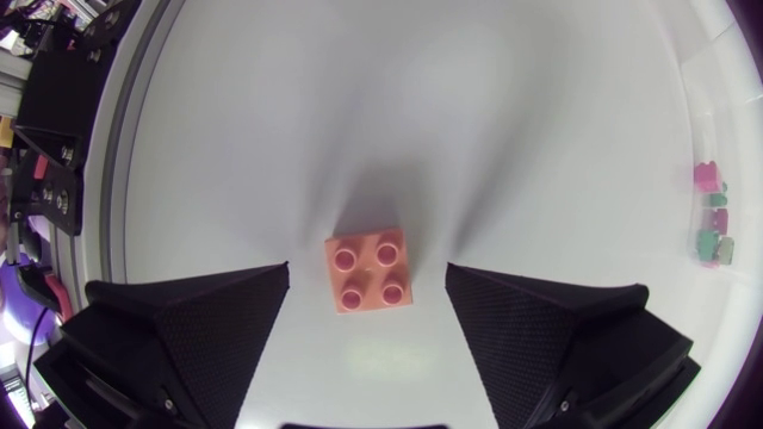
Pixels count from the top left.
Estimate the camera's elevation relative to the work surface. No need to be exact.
It's 12 centimeters up.

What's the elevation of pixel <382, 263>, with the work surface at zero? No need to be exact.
Its height is 2 centimeters.

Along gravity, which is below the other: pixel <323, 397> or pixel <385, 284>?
It's pixel <323, 397>.

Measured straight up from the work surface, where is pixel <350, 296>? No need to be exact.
It's 2 centimeters up.

